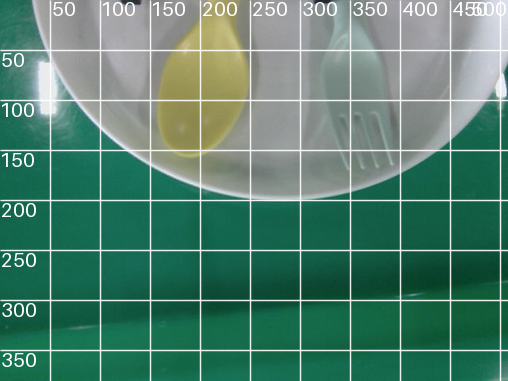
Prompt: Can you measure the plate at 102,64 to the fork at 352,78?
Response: 9.8 cm

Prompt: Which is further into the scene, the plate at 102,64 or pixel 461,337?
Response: the plate at 102,64

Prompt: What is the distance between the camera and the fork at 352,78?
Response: 14.6 cm

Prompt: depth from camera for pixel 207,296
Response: 14.3 cm

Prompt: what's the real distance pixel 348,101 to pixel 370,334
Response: 8.7 cm

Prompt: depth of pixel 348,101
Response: 14.6 cm

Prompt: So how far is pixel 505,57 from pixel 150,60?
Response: 13.4 cm

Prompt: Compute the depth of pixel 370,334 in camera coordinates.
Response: 12.7 cm

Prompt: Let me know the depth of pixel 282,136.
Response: 14.5 cm

